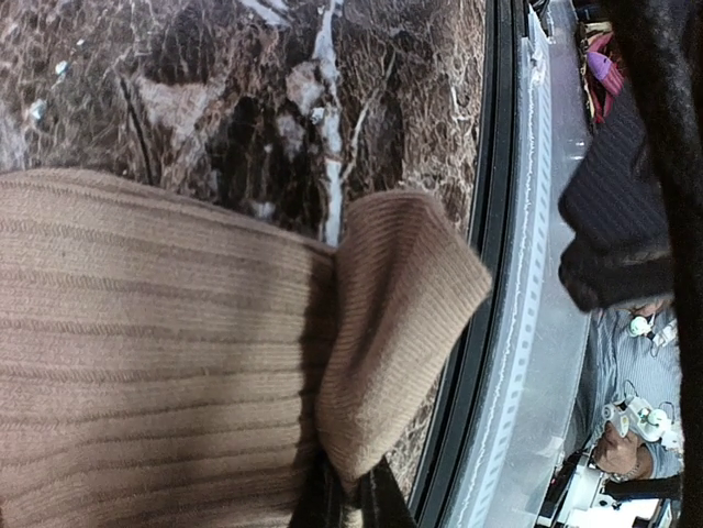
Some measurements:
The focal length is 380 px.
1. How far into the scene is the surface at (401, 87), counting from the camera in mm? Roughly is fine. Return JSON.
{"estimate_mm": 115}
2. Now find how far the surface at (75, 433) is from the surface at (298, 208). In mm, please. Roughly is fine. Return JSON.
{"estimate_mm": 67}
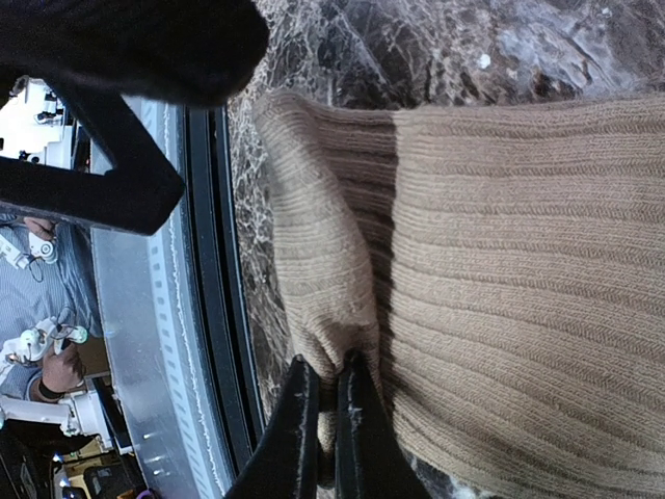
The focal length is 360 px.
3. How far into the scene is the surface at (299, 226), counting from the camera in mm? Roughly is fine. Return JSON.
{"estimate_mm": 77}
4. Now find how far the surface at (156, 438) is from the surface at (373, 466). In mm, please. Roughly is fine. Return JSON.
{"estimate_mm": 360}
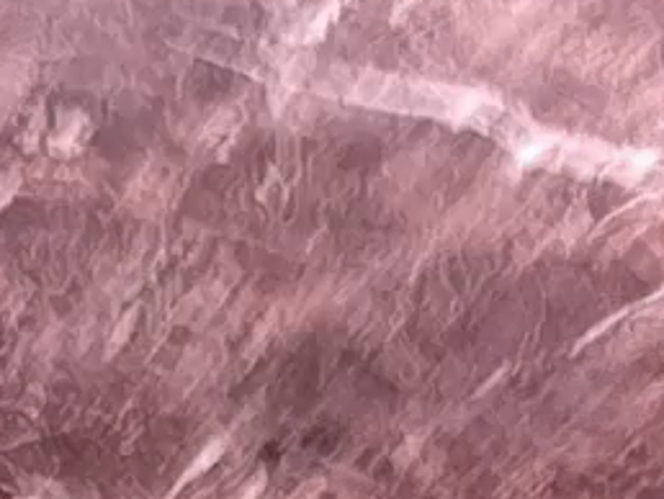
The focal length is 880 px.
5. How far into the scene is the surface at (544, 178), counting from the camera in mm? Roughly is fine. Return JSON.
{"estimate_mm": 330}
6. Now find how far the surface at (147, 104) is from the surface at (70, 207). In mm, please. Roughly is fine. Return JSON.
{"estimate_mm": 52}
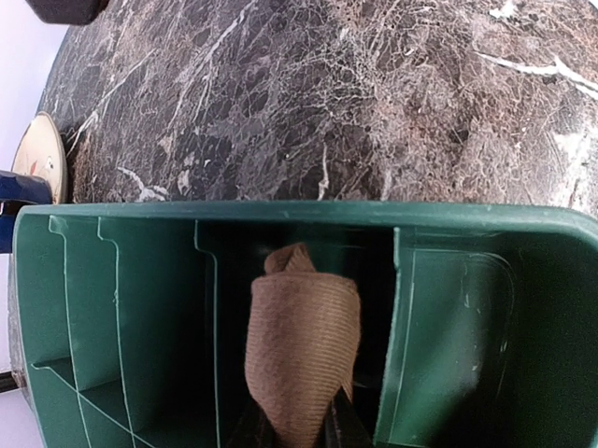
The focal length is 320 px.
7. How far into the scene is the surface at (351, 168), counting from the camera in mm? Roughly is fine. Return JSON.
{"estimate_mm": 156}
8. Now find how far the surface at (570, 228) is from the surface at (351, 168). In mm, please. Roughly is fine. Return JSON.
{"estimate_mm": 115}
